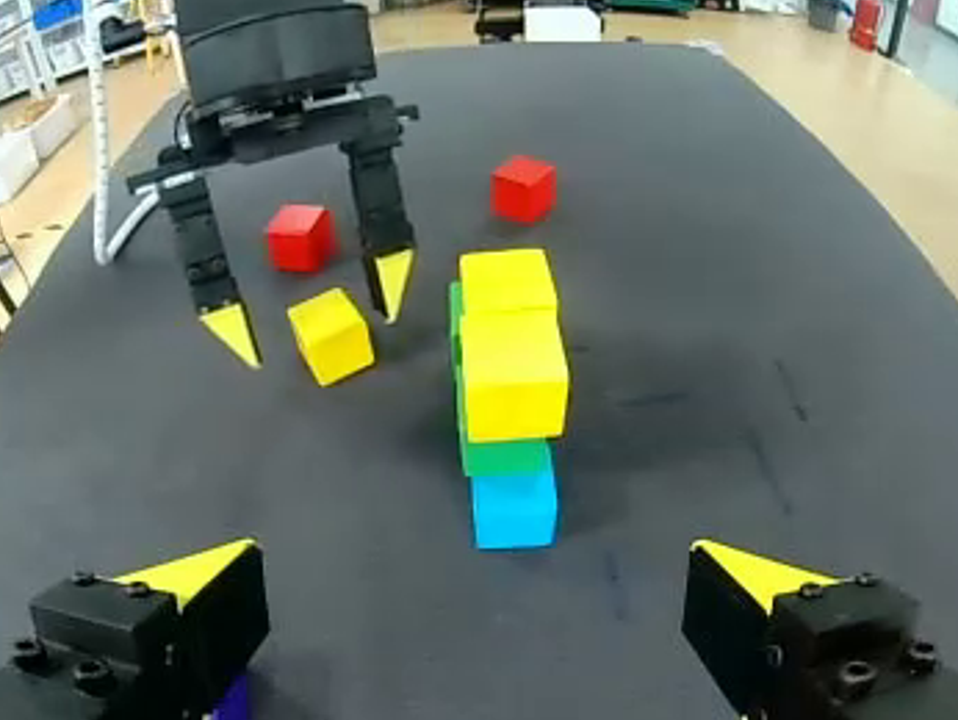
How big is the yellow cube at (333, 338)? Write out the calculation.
Real span ≈ 4.2 cm
Opposite edges: (313, 296), (351, 373)
Span in pixels = sqrt((351 - 313)^2 + (373 - 296)^2) = 86 px
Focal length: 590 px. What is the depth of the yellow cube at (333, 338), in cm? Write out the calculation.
Distance from the camera = focal length * real span / span in pixels = 590 * 4.2 / 86 = 28.8 cm
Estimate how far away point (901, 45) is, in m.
3.016
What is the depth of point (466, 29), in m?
2.980
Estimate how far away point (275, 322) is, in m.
0.313
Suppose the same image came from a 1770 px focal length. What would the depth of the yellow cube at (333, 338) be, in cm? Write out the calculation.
Distance from the camera = focal length * real span / span in pixels = 1770 * 4.2 / 86 = 86.4 cm
